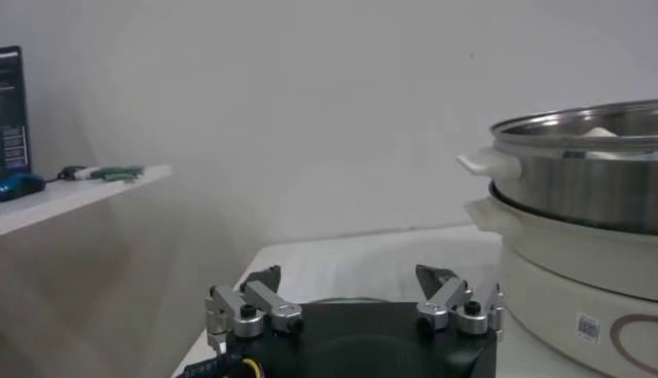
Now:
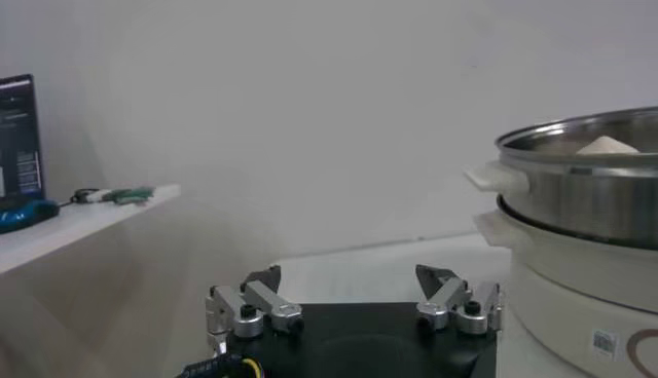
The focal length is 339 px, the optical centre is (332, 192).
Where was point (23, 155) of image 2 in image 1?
[9, 129]
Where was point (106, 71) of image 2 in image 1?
[97, 47]
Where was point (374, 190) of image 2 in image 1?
[367, 178]
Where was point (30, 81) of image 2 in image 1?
[18, 54]
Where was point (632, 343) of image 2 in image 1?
[616, 328]
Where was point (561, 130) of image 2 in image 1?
[556, 121]
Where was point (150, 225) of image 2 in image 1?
[140, 206]
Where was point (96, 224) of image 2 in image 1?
[82, 199]
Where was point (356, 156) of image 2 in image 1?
[350, 143]
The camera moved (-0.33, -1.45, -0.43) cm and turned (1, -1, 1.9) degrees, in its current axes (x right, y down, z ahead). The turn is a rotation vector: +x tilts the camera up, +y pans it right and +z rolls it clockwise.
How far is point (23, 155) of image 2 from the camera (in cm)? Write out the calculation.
Match in image 1: (9, 129)
Lens distortion: small
With the camera's turn undone = (9, 129) rotated by (-1, 1, -1.9) degrees = (19, 146)
Parallax in y = 146 - 155 = -9 px, too small to triangulate
Depth ≈ 62.2 cm
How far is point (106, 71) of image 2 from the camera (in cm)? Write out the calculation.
Match in image 1: (97, 47)
Lens distortion: small
With the camera's turn undone = (97, 47) rotated by (-1, 1, -1.9) degrees = (103, 63)
Parallax in y = 63 - 71 = -8 px, too small to triangulate
Depth ≈ 67.6 cm
